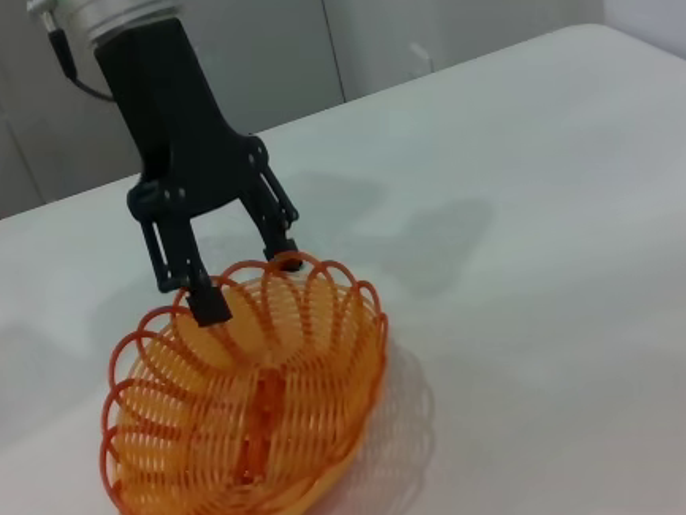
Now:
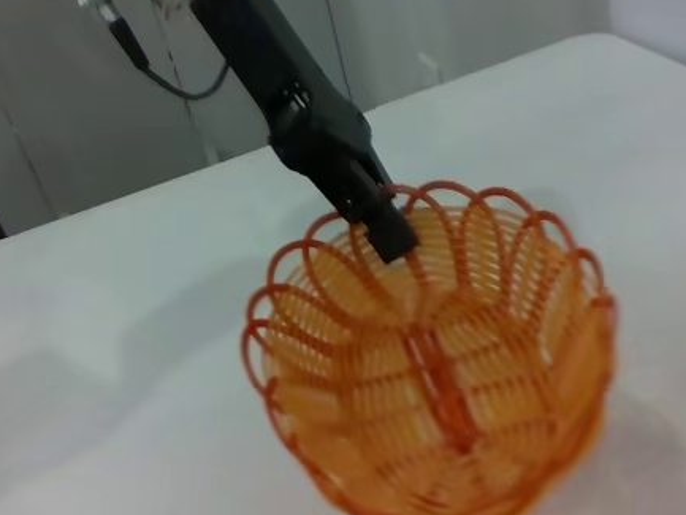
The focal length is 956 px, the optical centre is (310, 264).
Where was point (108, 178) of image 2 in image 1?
[98, 165]
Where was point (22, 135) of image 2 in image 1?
[12, 121]
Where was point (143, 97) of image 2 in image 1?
hidden
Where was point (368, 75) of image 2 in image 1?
[360, 64]
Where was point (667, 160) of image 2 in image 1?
[655, 150]
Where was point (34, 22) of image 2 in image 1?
[24, 7]
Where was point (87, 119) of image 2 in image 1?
[78, 106]
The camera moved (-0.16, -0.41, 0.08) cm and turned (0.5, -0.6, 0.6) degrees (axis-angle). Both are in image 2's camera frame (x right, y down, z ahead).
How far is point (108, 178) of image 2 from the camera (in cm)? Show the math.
Same point in image 1: (98, 165)
Lens distortion: small
Without the rotation = (98, 165) rotated by (-0.5, 0.6, -0.6) degrees = (108, 176)
Parallax in y = 176 - 178 = -2 px, too small to triangulate
Depth by eye: about 214.5 cm
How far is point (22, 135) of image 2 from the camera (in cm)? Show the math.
Same point in image 1: (12, 121)
Lens distortion: small
Without the rotation = (12, 121) rotated by (-0.5, 0.6, -0.6) degrees = (22, 133)
Parallax in y = 133 - 135 = -2 px, too small to triangulate
Depth by eye: about 204.1 cm
